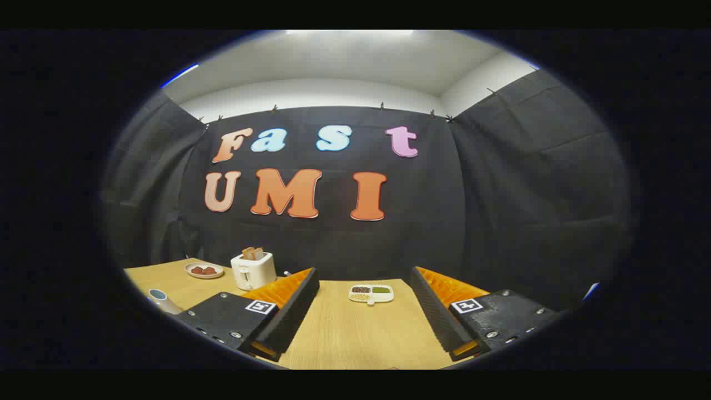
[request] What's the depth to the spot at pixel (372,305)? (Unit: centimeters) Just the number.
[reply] 51.8
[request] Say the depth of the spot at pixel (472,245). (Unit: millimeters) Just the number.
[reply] 846
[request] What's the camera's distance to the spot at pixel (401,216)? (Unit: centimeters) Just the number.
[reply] 88.2
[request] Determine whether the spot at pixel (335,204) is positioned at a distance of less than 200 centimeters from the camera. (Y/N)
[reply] Y.
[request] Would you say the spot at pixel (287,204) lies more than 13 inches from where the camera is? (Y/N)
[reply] Y.
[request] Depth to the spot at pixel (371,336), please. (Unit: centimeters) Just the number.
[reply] 33.7
